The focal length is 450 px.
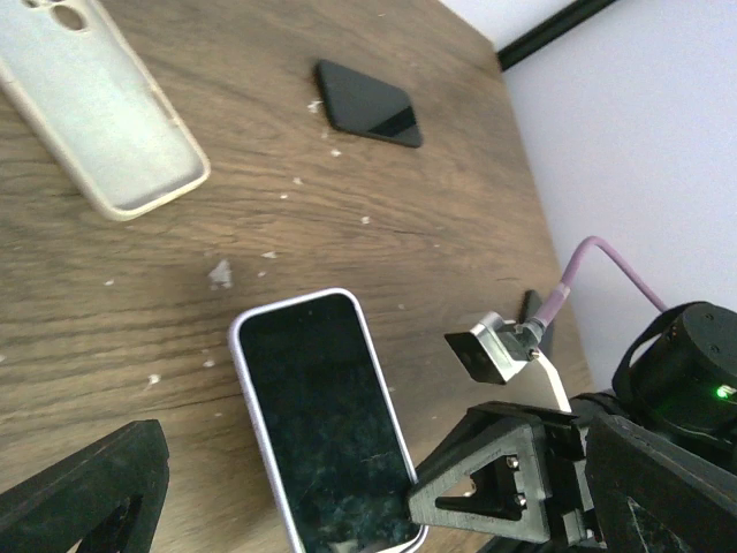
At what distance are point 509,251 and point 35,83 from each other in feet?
1.755

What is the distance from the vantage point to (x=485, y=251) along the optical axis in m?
0.568

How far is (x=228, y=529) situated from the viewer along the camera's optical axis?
0.817ft

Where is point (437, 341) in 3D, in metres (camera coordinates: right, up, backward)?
(0.062, -0.060, -0.441)

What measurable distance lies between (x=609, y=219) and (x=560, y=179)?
113mm

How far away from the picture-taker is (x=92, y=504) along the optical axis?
7.1cm

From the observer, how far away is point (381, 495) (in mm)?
241

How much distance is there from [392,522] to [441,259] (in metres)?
0.297

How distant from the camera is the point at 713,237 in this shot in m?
0.648

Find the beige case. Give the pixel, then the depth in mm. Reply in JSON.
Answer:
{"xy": [105, 115], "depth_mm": 261}

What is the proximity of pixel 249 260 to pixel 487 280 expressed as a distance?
1.076 feet

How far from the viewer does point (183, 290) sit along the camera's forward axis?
27.0 cm

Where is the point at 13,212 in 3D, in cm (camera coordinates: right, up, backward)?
(-17.6, 3.3, -21.8)

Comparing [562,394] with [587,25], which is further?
[587,25]

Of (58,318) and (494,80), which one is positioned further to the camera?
(494,80)

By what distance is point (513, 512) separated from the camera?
0.829ft

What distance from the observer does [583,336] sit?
2.503 feet

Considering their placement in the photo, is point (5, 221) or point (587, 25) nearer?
point (5, 221)

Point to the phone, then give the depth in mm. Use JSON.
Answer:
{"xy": [324, 416], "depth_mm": 237}
